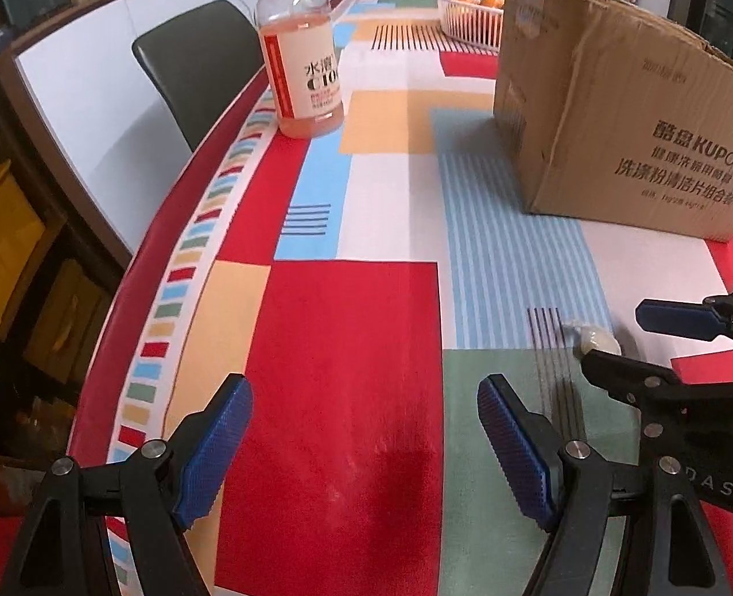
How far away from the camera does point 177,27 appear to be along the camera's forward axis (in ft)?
1.620

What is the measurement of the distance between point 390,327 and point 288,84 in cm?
21.2

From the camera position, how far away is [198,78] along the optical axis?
1.834ft

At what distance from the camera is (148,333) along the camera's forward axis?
0.612 ft

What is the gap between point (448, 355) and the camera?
0.565 ft

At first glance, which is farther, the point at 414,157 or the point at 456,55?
the point at 456,55

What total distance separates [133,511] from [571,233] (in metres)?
0.260

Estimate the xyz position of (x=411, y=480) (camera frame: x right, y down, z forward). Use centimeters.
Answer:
(2.0, 8.1, 14.1)

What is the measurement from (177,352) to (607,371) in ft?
0.720

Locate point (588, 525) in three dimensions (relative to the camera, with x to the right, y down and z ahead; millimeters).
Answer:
(44, 46, 49)

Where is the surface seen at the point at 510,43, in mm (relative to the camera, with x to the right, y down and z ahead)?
(109, -190, 198)

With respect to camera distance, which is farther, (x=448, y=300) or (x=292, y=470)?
(x=448, y=300)

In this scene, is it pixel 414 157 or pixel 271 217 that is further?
pixel 414 157

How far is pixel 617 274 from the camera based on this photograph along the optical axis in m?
0.189

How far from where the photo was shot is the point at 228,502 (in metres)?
0.136

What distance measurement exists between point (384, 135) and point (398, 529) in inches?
11.17

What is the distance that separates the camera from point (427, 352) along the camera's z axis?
0.570ft

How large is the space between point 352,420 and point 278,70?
0.258 m

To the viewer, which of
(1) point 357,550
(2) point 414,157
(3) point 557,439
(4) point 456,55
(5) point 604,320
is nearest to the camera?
(3) point 557,439

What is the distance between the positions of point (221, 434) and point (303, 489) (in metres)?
0.072

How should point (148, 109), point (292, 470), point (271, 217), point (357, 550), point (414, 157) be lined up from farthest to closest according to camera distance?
point (148, 109)
point (414, 157)
point (271, 217)
point (292, 470)
point (357, 550)

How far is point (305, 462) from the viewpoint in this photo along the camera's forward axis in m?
0.148

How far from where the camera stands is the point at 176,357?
0.176 meters
